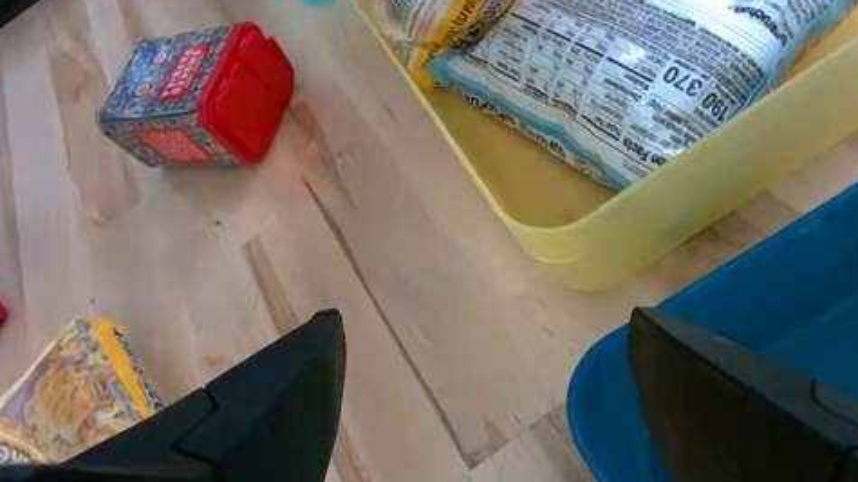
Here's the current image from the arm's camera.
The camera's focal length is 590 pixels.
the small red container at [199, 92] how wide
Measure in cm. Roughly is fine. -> 10 centimetres
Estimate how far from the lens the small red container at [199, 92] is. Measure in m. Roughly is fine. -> 0.29 metres
